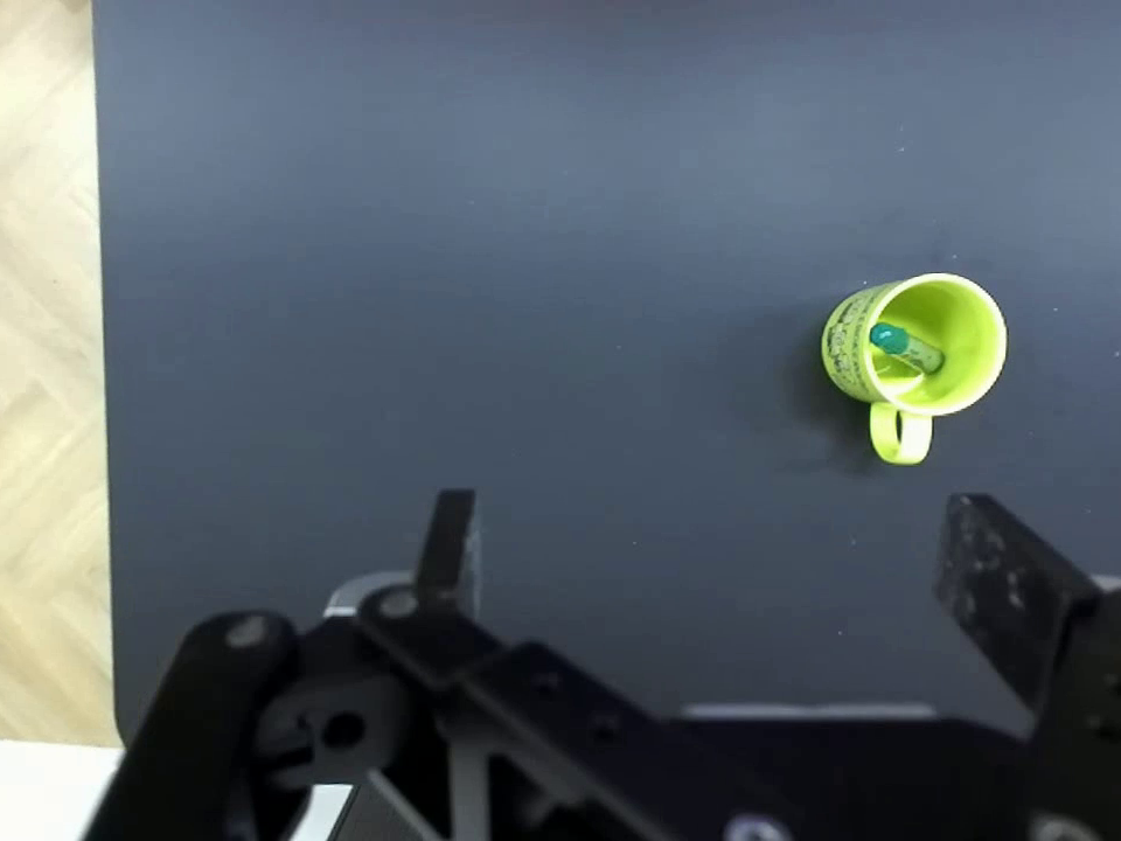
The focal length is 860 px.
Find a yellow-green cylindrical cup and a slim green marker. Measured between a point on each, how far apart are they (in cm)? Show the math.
Yellow-green cylindrical cup: pixel (940, 307), depth ≈ 56.6 cm
Slim green marker: pixel (904, 346), depth ≈ 52.3 cm
Difference in the image plane ≈ 5.1 cm
Depth difference = 56.6 - 52.3 = 4.3 cm
Distance = sqrt(difference in the image plane^2 + depth difference^2) = sqrt(5.1^2 + 4.3^2) = 6.7 cm
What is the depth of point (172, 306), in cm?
62.5
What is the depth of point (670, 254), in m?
0.616
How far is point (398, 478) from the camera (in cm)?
63.5
